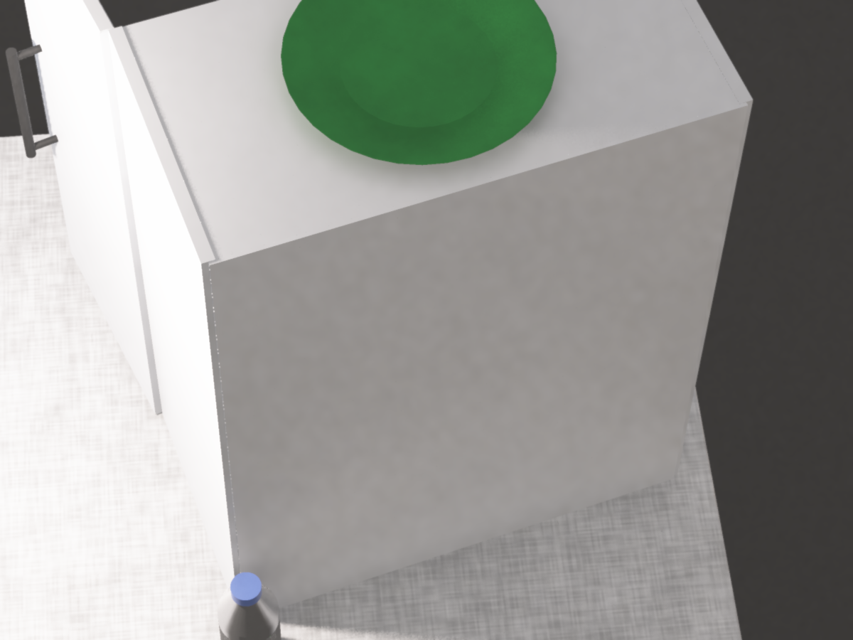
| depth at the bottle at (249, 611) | 7.8ft |
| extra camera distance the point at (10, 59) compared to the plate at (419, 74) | 1.0ft |
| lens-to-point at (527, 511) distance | 8.4ft |
